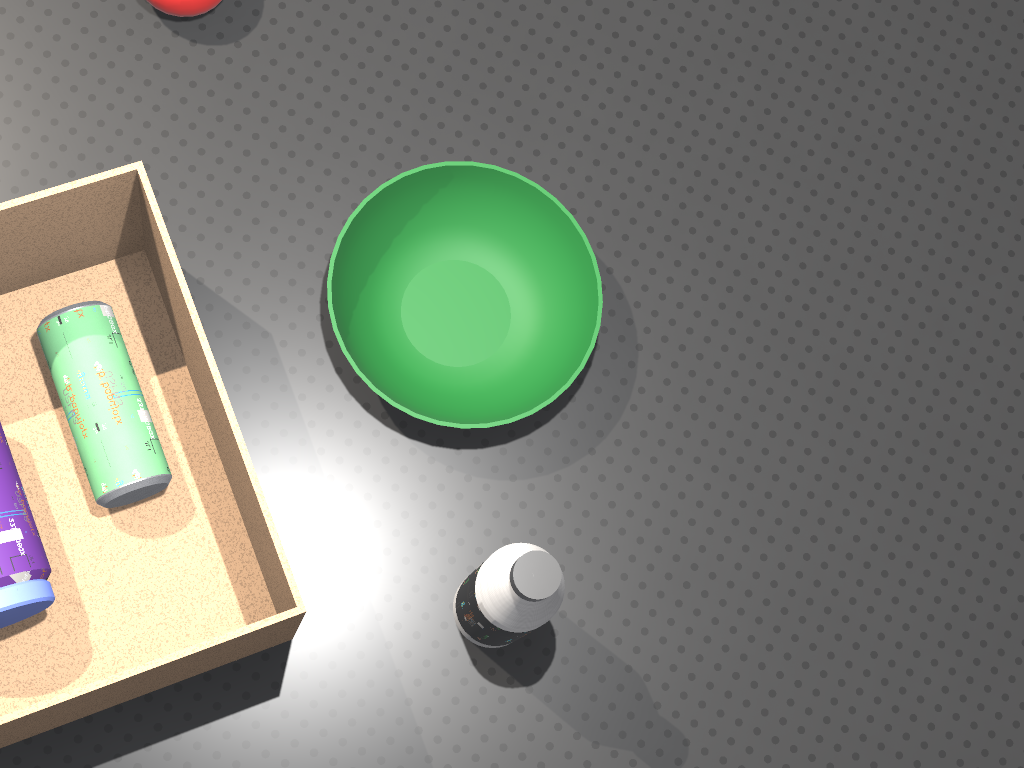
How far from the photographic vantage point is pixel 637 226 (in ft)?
4.486

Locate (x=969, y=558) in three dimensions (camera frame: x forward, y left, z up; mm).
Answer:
(1350, -338, -129)

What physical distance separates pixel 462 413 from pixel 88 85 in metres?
0.363

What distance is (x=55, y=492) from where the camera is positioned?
4.094ft

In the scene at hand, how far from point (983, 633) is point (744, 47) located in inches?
18.92

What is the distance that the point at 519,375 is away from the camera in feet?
4.297

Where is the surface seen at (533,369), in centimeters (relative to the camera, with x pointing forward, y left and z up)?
(130.8, -1.5, 1.0)

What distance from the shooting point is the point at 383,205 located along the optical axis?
4.245 ft

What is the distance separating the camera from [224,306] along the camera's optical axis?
1301 millimetres

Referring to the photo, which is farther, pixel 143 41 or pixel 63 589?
pixel 143 41

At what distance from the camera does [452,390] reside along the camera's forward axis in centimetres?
130.3

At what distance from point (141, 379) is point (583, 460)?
319 millimetres

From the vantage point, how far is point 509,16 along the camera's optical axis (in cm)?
139.0

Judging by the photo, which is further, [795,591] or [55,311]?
[795,591]

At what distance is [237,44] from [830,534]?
56.6 cm

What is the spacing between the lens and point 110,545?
1.246 meters
